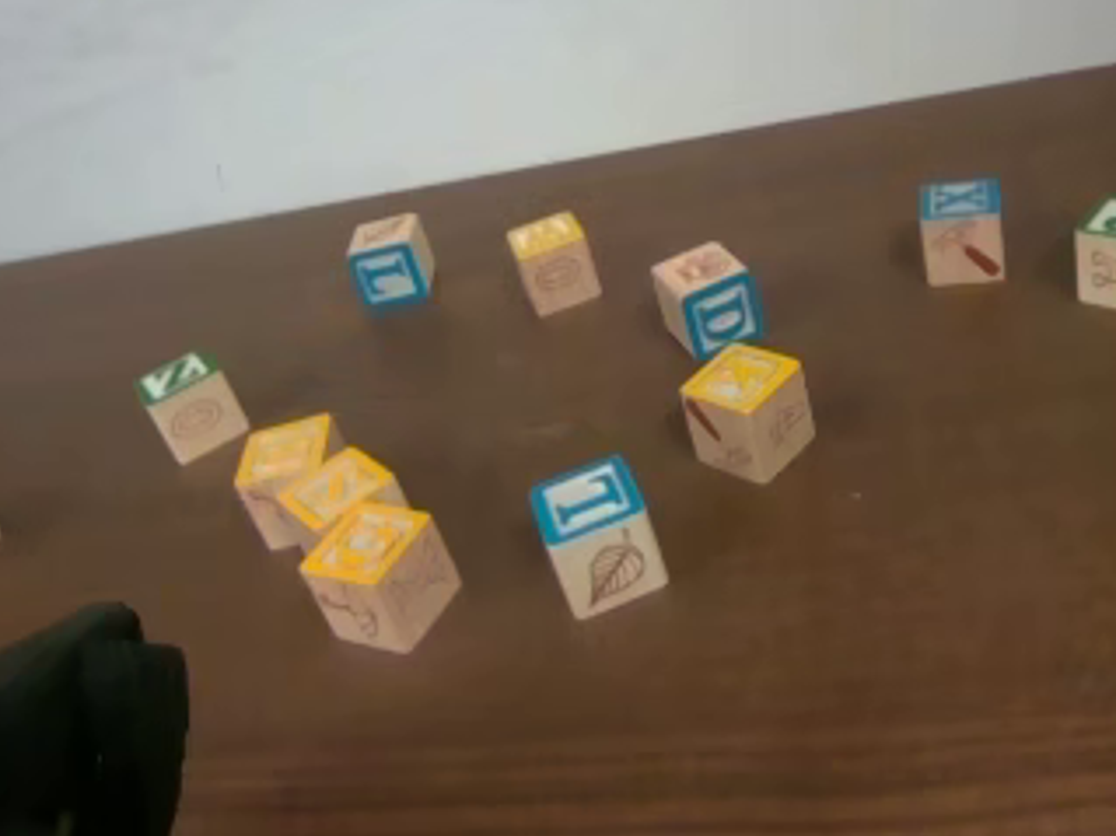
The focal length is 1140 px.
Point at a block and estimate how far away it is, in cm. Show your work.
Location: (592, 519)
Opposite edges: (573, 470), (625, 604)
Size in the image = √((625 - 573)² + (604 - 470)²) = 144 px
True size ≈ 4.2 cm
Distance from the camera = focal length · true size / size in the image = 1140 · 4.2 / 144 = 33.2 cm
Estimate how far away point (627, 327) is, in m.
0.479
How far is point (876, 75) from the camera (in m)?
0.613
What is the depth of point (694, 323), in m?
0.436
